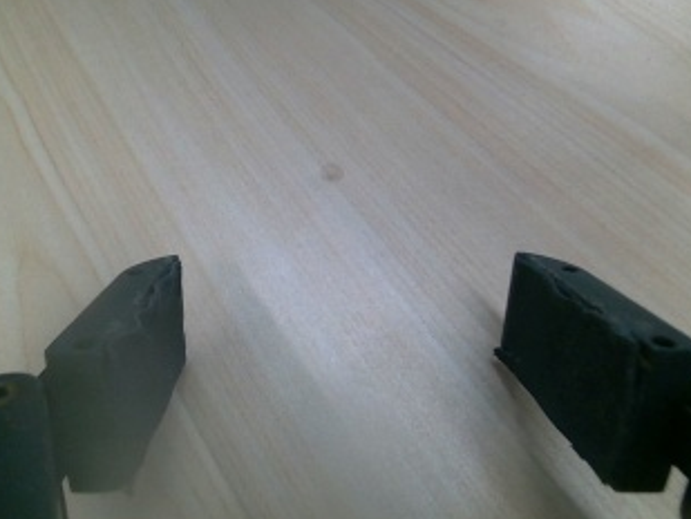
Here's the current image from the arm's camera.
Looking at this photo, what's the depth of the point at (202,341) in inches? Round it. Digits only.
4

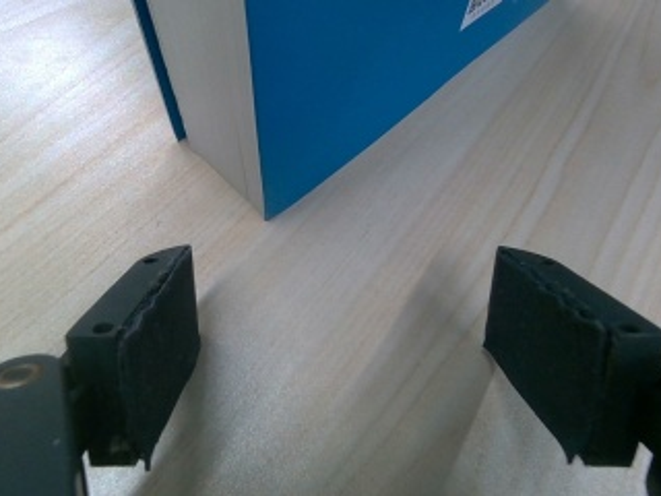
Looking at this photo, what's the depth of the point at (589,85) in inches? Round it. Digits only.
7

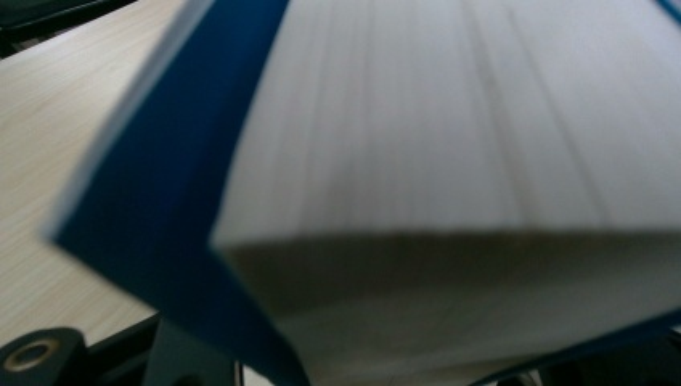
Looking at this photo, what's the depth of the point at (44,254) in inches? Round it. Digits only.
11

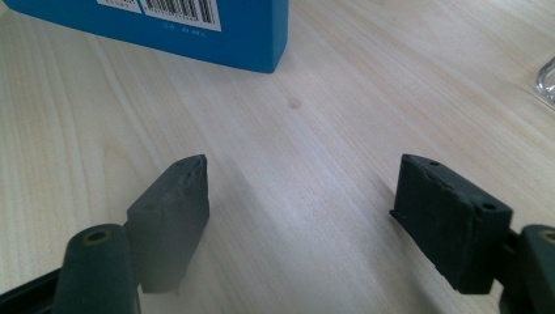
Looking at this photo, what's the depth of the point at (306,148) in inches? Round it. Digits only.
5

